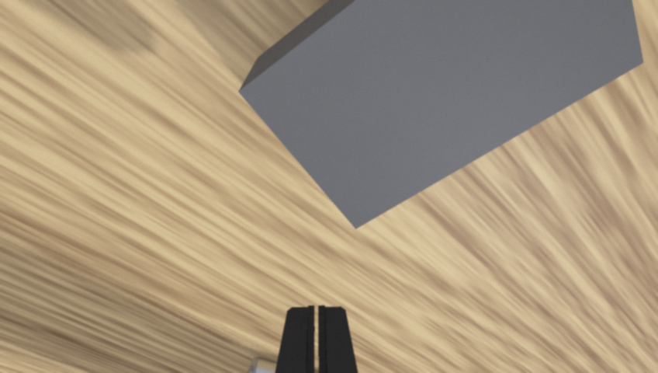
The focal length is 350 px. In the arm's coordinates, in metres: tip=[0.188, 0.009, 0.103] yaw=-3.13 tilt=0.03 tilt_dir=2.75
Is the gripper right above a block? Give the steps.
Block: pixel (428, 85)
Where the gripper would land: (310, 159)
Error right in the image ≈ 0.034 m
Error up in the image ≈ 0.047 m
Image right, in the arm's axes = (cos(yaw), sin(yaw)) = (cos(-3.13), sin(-3.13)) = (-1.000, -0.012)
Image up, in the arm's axes = (-sin(yaw), cos(yaw)) = (0.012, -1.000)
Move = error right × image right + error up × image up = 0.034 × (-1.000, -0.012) + 0.047 × (0.012, -1.000) = (-0.033, -0.047) m
Target = tip + move = (0.188, 0.009) + (-0.033, -0.047) = (0.155, -0.038) m
Length of the move = √((-0.033)² + (-0.047)²) = 0.057 m
Lined up (within 0.02 m)? 0.057 ≥ 0.02, so no
